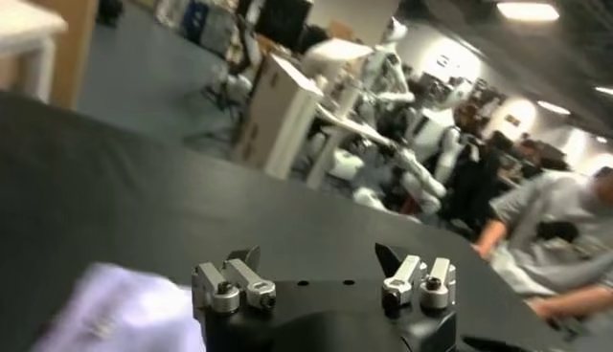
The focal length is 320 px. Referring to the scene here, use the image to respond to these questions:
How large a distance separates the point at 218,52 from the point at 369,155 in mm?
3577

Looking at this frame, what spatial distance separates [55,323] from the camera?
0.249 meters

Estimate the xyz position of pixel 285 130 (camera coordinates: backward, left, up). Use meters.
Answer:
(-1.357, 0.091, 0.200)

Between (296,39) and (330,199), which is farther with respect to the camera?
(296,39)

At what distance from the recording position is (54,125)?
0.458 metres

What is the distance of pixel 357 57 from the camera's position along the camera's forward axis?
2.356 meters

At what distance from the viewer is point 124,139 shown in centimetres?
51.3

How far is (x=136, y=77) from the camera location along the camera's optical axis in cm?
310.1

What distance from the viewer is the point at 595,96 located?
4876 mm

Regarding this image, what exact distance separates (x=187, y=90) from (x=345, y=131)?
2.457 m

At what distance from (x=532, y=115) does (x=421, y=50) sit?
7.473 feet

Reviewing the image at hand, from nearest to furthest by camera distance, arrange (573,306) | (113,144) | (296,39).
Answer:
(113,144)
(573,306)
(296,39)

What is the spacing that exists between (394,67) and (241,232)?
107.04 inches

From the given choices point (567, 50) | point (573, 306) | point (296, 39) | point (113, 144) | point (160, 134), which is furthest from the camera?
point (567, 50)

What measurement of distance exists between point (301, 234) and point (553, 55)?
6443 mm

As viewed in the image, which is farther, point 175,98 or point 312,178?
point 175,98

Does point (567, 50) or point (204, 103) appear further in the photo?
point (567, 50)

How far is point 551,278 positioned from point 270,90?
146.1 cm

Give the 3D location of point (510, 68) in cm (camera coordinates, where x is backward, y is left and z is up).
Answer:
(-545.9, -355.6, 190.5)

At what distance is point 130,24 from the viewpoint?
15.866 feet

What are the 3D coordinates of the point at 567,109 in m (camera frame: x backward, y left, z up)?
(-5.106, -4.272, 1.109)

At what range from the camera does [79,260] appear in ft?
0.992

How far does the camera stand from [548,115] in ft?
17.157
